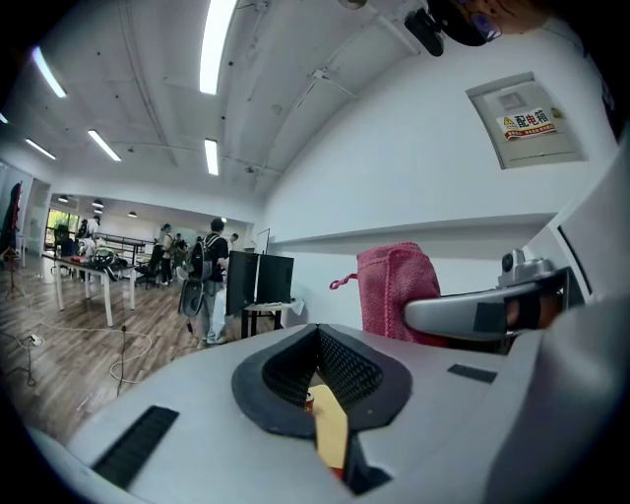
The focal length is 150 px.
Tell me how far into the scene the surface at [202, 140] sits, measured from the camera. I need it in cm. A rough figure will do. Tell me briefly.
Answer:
Maybe 224 cm.
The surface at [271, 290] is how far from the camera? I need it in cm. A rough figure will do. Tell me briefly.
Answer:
Around 142 cm.
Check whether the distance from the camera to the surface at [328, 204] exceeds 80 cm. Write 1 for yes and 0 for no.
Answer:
1
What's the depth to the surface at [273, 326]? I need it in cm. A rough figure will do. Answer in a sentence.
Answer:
The depth is 241 cm.
